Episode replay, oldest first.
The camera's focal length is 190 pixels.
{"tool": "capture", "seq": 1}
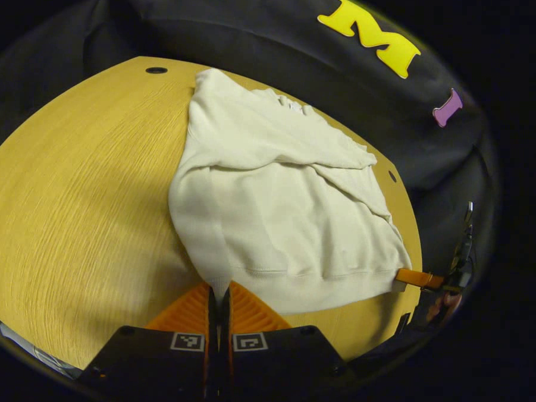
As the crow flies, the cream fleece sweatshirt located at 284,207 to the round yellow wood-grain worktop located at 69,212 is 23.6 cm.
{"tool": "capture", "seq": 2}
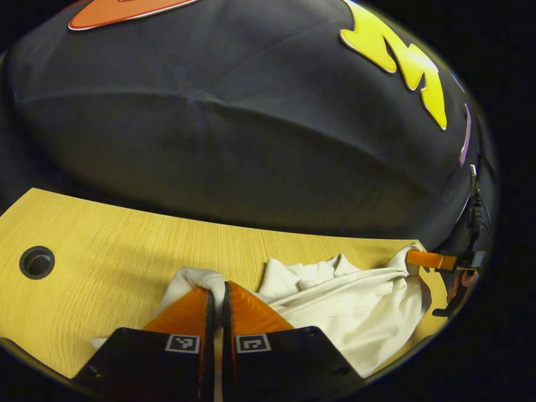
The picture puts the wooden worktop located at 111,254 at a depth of 15.7 cm.
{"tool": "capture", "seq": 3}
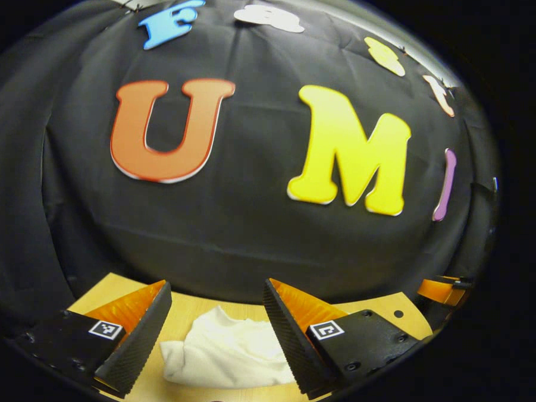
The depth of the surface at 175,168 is 32.5 cm.
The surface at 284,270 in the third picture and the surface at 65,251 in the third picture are 65.3 cm apart.
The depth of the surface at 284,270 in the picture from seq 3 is 39.4 cm.
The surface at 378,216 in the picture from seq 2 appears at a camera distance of 36.2 cm.
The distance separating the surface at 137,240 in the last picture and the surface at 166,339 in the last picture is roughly 26.6 cm.
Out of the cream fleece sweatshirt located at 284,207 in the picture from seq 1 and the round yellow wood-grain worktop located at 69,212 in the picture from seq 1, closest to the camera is the round yellow wood-grain worktop.
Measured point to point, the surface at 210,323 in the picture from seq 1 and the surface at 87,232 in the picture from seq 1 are 14.0 cm apart.
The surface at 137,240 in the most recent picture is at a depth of 34.4 cm.
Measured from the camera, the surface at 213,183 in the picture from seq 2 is 23.8 cm away.
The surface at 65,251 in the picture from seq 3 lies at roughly 31.3 cm from the camera.
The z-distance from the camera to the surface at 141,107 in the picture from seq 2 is 15.1 cm.
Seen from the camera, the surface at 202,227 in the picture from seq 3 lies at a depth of 35.3 cm.
